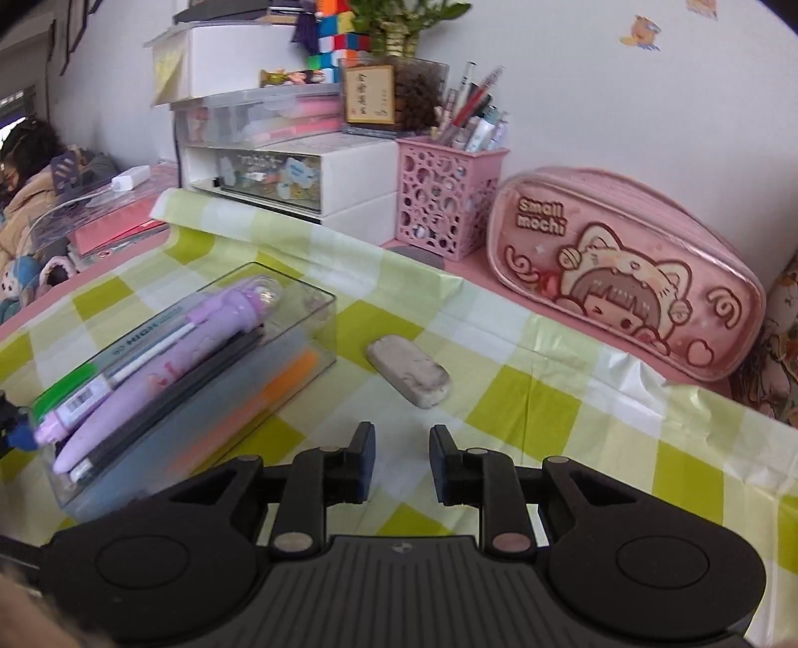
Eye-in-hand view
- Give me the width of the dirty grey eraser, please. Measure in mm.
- To grasp the dirty grey eraser, the gripper must open about 27mm.
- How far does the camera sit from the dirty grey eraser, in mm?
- The dirty grey eraser sits 195mm from the camera.
